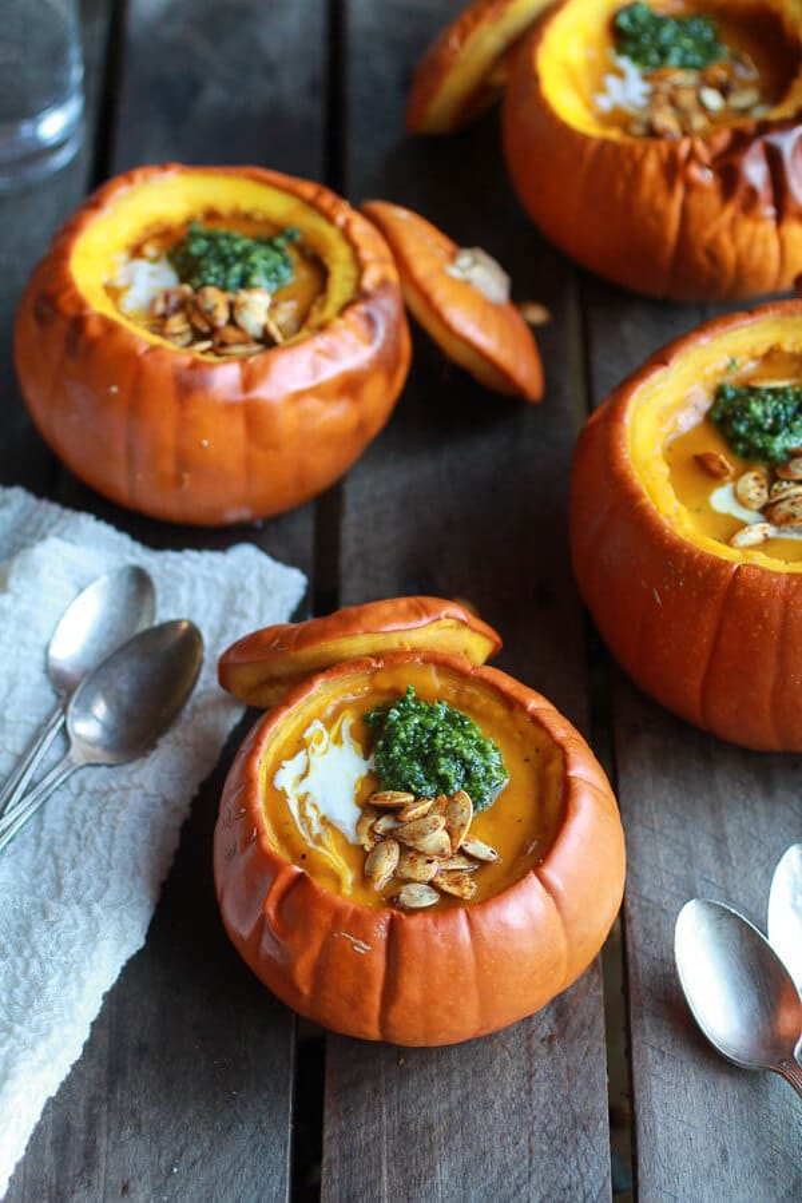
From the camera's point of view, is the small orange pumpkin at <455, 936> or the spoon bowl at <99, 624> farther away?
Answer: The spoon bowl.
